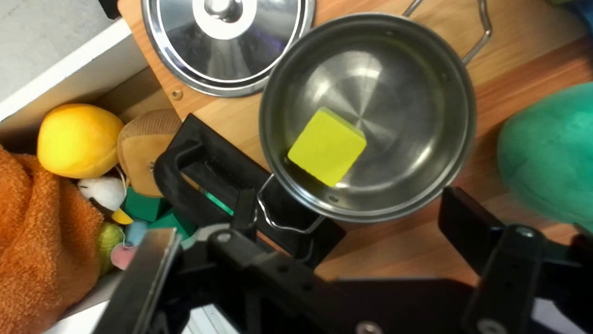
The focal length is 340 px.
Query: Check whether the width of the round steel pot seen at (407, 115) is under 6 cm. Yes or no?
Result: no
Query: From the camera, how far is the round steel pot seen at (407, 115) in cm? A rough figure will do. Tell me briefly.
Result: Approximately 20 cm.
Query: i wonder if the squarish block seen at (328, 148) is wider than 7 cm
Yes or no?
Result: no
